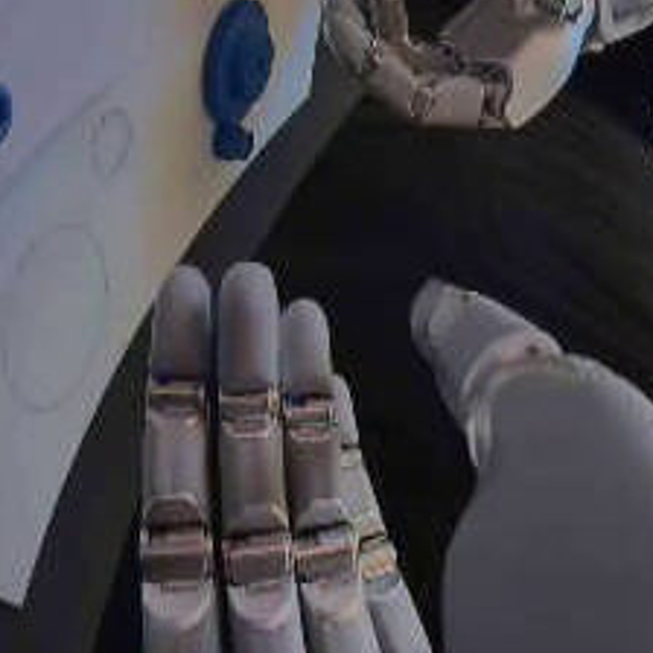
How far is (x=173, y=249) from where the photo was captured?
24.1 centimetres

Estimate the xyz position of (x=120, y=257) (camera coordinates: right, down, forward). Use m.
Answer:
(-0.103, -0.031, 0.192)

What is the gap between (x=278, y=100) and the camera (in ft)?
1.048

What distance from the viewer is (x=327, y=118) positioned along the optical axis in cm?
50.2

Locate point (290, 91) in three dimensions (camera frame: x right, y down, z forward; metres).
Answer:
(-0.038, -0.163, 0.336)

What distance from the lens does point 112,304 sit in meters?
0.195

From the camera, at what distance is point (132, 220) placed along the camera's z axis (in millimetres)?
193

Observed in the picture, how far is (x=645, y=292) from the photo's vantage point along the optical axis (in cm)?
103.9

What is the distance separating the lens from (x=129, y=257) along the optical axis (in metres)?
0.200

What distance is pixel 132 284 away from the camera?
20.9 centimetres

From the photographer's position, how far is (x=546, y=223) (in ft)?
3.680

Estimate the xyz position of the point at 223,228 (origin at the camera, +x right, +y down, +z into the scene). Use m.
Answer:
(-0.086, -0.066, 0.332)
